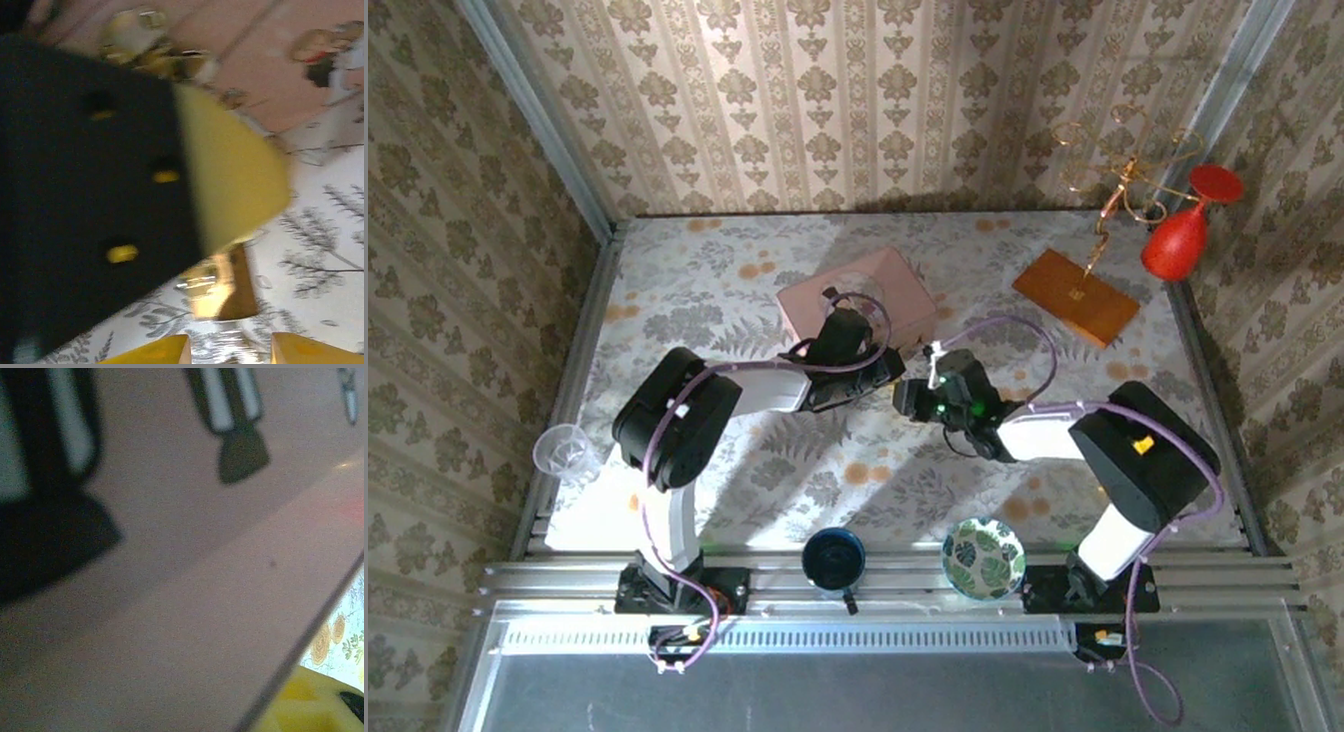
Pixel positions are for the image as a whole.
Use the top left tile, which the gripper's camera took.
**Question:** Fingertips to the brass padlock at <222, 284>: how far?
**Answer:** About 1.9 cm.

